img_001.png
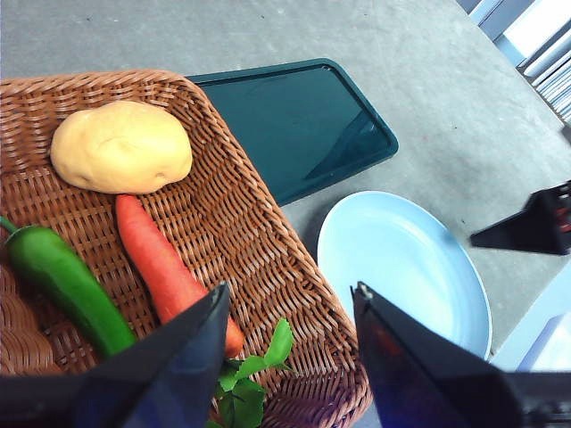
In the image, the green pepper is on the left.
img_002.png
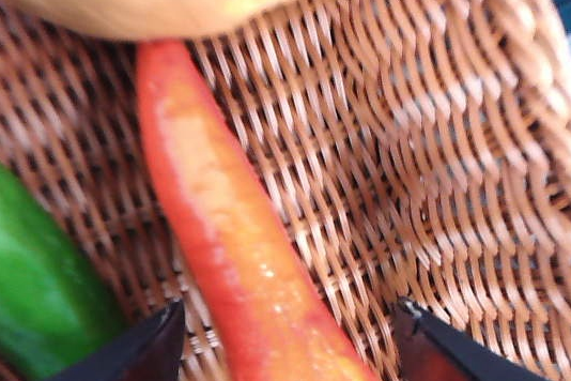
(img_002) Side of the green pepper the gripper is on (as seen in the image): right
